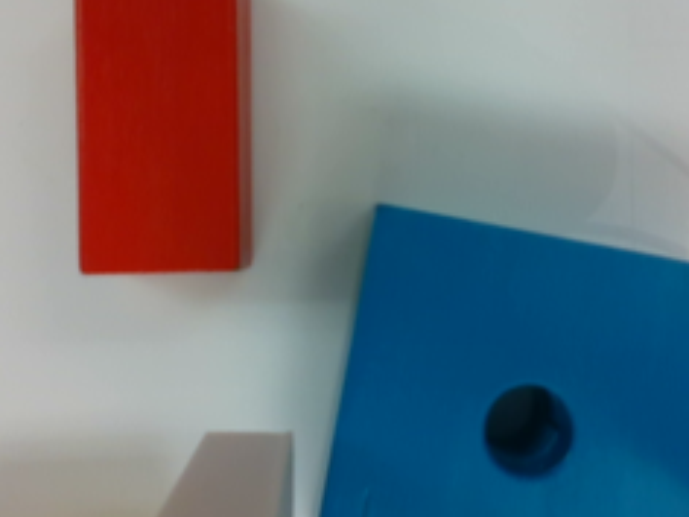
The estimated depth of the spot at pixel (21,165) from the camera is 18.5 cm.
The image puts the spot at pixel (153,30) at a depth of 15.7 cm.
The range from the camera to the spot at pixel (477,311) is 15.9 cm.
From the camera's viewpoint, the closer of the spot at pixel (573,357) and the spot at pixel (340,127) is the spot at pixel (573,357).
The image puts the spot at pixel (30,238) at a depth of 18.6 cm.
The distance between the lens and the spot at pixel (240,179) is 16.3 cm.
